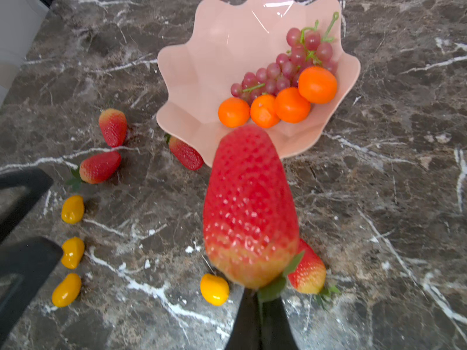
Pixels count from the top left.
What is the depth value of the strawberry near (250,206) in mm?
70
Ignore everything else; how wide is the strawberry near (250,206) in mm?
36
